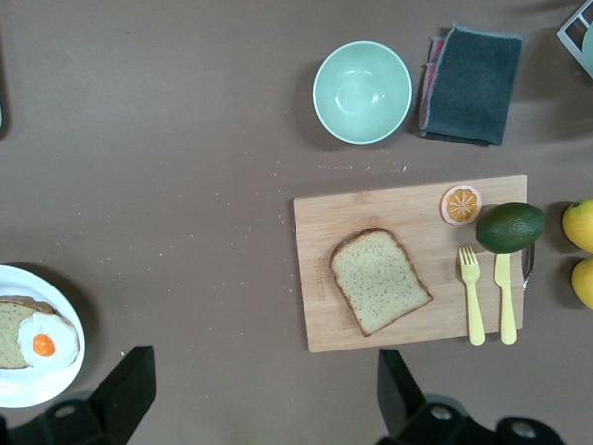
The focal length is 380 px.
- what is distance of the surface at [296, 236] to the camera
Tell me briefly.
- Estimated at 21.2 in.
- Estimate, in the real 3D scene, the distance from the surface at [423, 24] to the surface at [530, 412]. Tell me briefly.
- Straight line: 24.7 in.
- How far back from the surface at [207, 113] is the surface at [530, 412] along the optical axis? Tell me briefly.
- The surface at [530, 412] sits 4.6 in further back.
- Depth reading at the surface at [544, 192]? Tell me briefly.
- It's roughly 21.4 in from the lens.
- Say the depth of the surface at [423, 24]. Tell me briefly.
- The camera is 19.3 in from the surface at [423, 24].
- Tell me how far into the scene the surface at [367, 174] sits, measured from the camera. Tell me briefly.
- That's 21.0 in.
